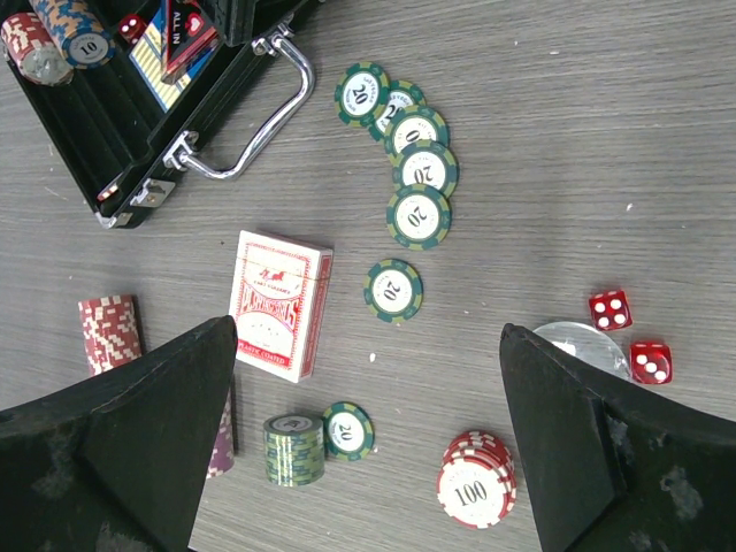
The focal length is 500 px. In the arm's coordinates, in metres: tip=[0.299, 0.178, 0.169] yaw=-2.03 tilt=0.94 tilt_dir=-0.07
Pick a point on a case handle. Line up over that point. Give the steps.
Case handle: pixel (271, 45)
Where the gripper would land: (493, 298)
Error right in the image ≈ -0.129 m
Error up in the image ≈ 0.154 m
Image right, in the arm's axes = (cos(yaw), sin(yaw)) = (cos(-2.03), sin(-2.03)) = (-0.443, -0.896)
Image up, in the arm's axes = (-sin(yaw), cos(yaw)) = (0.896, -0.443)
Move = error right · image right + error up · image up = -0.129 · (-0.443, -0.896) + 0.154 · (0.896, -0.443) = (0.195, 0.047) m
New position = tip + move = (0.299, 0.178) + (0.195, 0.047) = (0.494, 0.225) m
Distance to move = √(0.195² + 0.047²) = 0.201 m
Lined up before moving (within 0.02 m)? 0.201 ≥ 0.02, so no
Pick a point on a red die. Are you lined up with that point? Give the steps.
Red die: pixel (650, 353)
Where the gripper would land: (493, 298)
Error right in the image ≈ 0.080 m
Error up in the image ≈ -0.023 m
Image right, in the arm's axes = (cos(yaw), sin(yaw)) = (cos(-2.03), sin(-2.03)) = (-0.443, -0.896)
Image up, in the arm's axes = (-sin(yaw), cos(yaw)) = (0.896, -0.443)
Move = error right · image right + error up · image up = 0.080 · (-0.443, -0.896) + (-0.023) · (0.896, -0.443) = (-0.056, -0.061) m
New position = tip + move = (0.299, 0.178) + (-0.056, -0.061) = (0.243, 0.117) m
Distance to move = √((-0.056)² + (-0.061)²) = 0.083 m
Lined up (within 0.02 m)? 0.083 ≥ 0.02, so no
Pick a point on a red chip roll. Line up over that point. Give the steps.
Red chip roll: pixel (112, 344)
Where the gripper would land: (493, 298)
Error right in the image ≈ -0.294 m
Error up in the image ≈ -0.047 m
Image right, in the arm's axes = (cos(yaw), sin(yaw)) = (cos(-2.03), sin(-2.03)) = (-0.443, -0.896)
Image up, in the arm's axes = (-sin(yaw), cos(yaw)) = (0.896, -0.443)
Move = error right · image right + error up · image up = -0.294 · (-0.443, -0.896) + (-0.047) · (0.896, -0.443) = (0.088, 0.284) m
New position = tip + move = (0.299, 0.178) + (0.088, 0.284) = (0.387, 0.462) m
Distance to move = √(0.088² + 0.284²) = 0.297 m
Lined up before moving (within 0.02 m)? 0.297 ≥ 0.02, so no
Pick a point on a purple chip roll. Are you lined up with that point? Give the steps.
Purple chip roll: pixel (223, 462)
Where the gripper would land: (493, 298)
Error right in the image ≈ -0.194 m
Error up in the image ≈ -0.129 m
Image right, in the arm's axes = (cos(yaw), sin(yaw)) = (cos(-2.03), sin(-2.03)) = (-0.443, -0.896)
Image up, in the arm's axes = (-sin(yaw), cos(yaw)) = (0.896, -0.443)
Move = error right · image right + error up · image up = -0.194 · (-0.443, -0.896) + (-0.129) · (0.896, -0.443) = (-0.030, 0.231) m
New position = tip + move = (0.299, 0.178) + (-0.030, 0.231) = (0.269, 0.409) m
Distance to move = √((-0.030)² + 0.231²) = 0.233 m
Lined up (within 0.02 m)? 0.233 ≥ 0.02, so no
